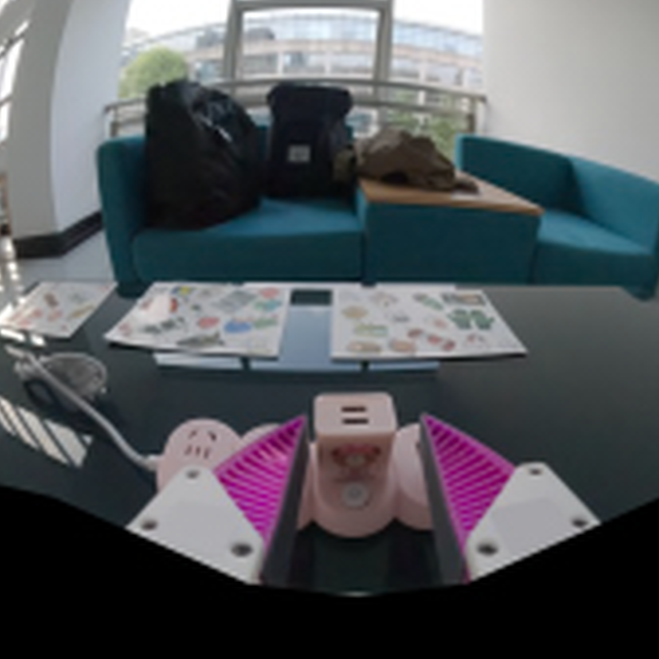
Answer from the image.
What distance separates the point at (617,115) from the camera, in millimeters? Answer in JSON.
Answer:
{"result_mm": 847}
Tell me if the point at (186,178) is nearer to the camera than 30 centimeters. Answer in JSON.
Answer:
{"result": false}
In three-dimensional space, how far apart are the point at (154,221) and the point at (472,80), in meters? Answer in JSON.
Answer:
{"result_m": 2.832}
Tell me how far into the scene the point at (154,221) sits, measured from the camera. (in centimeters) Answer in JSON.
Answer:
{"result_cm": 81.2}
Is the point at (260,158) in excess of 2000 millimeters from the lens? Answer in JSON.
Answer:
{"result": false}
